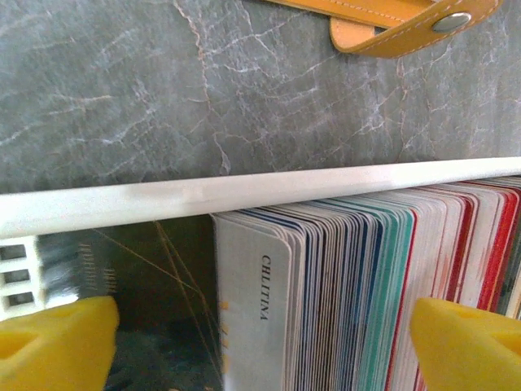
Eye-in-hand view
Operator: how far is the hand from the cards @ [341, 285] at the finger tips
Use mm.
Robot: 25
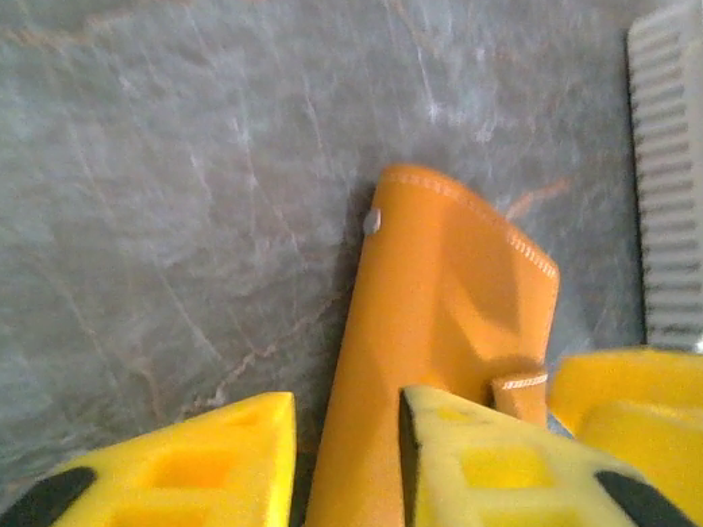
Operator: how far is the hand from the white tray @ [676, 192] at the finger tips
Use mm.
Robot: 235
